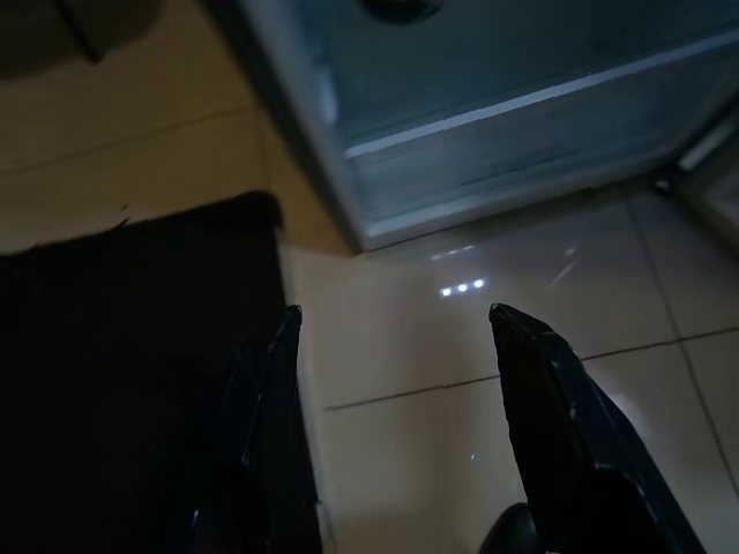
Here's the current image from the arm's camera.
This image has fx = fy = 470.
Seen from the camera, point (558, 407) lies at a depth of 0.074 metres.
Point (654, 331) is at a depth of 0.700 metres.
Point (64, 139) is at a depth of 0.945 metres.
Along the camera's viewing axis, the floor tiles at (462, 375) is 0.717 metres out.
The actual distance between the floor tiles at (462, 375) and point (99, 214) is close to 0.736 metres.
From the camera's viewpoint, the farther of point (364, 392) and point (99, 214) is point (99, 214).
